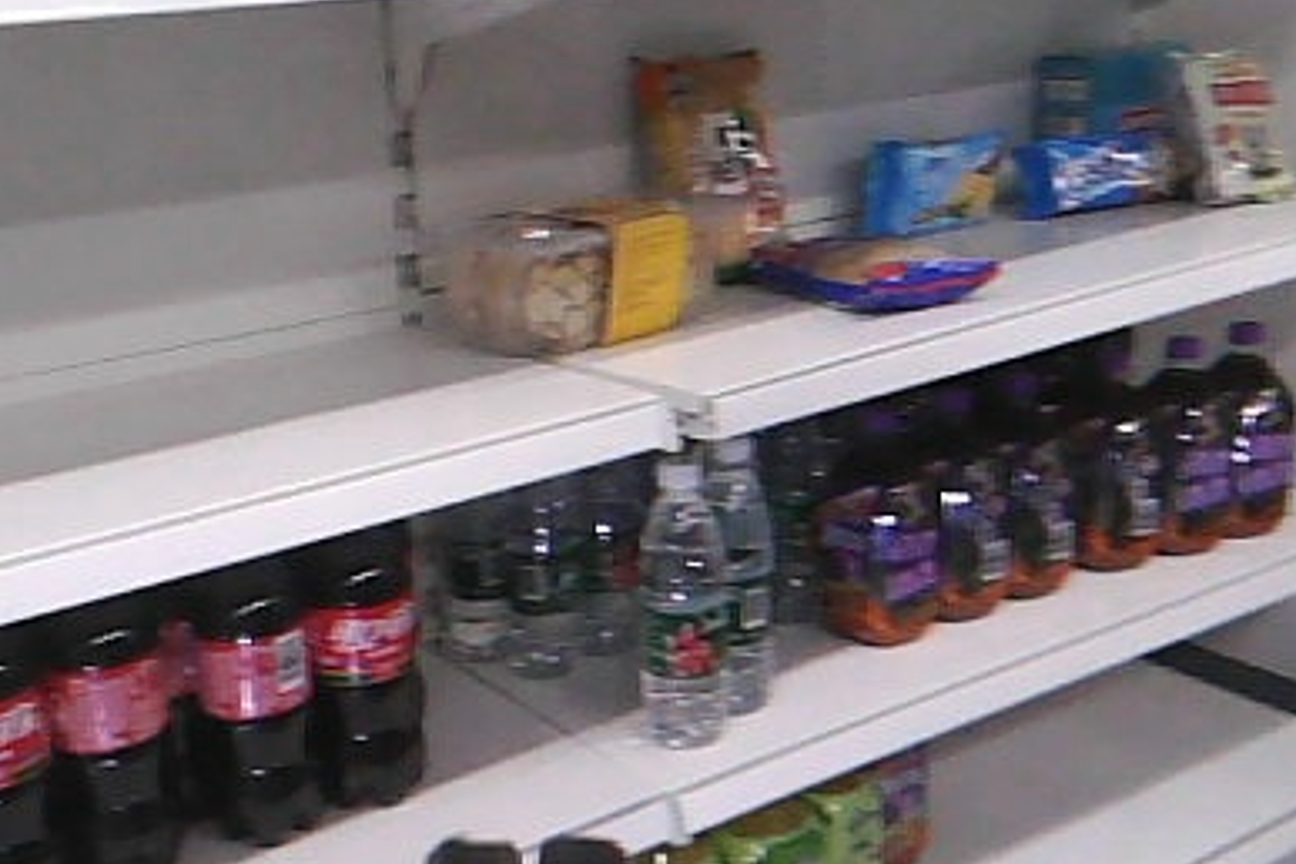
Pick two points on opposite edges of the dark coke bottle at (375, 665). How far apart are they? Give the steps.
Actual span ≈ 7.4 cm
Edge pixels: (314, 670), (417, 662)
Apparent span = √((417 - 314)² + (670 - 662)²) = 103 px
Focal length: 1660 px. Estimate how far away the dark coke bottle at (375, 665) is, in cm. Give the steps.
Depth = focal length × actual span / apparent span = 1660 × 7.4 / 103 = 119.3 cm
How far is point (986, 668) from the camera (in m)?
1.363
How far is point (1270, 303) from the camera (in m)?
1.883
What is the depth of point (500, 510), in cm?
136.7
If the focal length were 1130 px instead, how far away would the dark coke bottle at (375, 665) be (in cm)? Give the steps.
Depth = focal length × actual span / apparent span = 1130 × 7.4 / 103 = 81.2 cm
